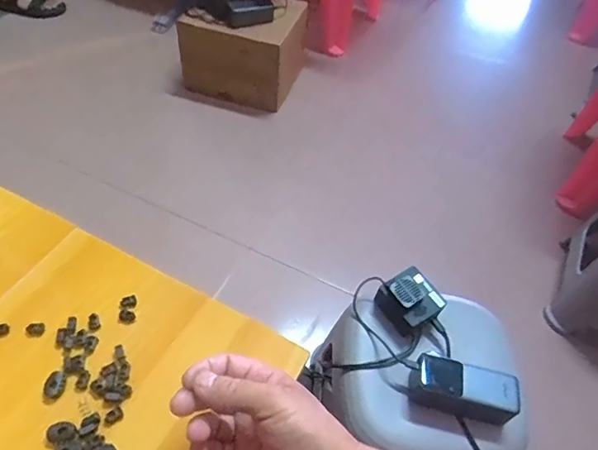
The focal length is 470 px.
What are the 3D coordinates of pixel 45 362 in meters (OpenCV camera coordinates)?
(-0.235, 0.128, 0.435)

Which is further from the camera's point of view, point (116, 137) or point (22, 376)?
point (116, 137)

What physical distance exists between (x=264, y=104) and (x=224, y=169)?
0.28m

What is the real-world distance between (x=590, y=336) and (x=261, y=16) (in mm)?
1141

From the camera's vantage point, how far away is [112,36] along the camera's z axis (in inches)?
63.75

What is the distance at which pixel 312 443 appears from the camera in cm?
30.4

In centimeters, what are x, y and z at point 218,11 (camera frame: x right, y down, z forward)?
(-22.8, -60.5, 132.8)

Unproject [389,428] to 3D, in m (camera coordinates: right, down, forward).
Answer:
(0.120, 0.271, 0.623)

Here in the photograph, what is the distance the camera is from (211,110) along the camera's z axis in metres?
1.48

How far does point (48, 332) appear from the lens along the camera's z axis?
0.45 metres

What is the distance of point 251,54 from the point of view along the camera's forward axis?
1.30 m

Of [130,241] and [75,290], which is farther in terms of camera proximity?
[130,241]

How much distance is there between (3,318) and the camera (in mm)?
458

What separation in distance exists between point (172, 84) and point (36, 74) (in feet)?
1.47

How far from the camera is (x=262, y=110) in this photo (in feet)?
4.79

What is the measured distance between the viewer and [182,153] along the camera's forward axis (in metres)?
1.53

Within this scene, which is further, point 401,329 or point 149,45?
point 149,45

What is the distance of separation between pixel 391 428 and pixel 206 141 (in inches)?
44.74

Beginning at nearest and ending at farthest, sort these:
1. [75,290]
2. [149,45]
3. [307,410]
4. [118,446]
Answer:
[307,410] → [118,446] → [75,290] → [149,45]

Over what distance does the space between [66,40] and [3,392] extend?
1.51 metres

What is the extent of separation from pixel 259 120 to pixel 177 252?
495 millimetres

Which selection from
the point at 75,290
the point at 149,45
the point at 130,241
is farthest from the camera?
the point at 149,45

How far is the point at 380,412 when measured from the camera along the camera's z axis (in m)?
0.63
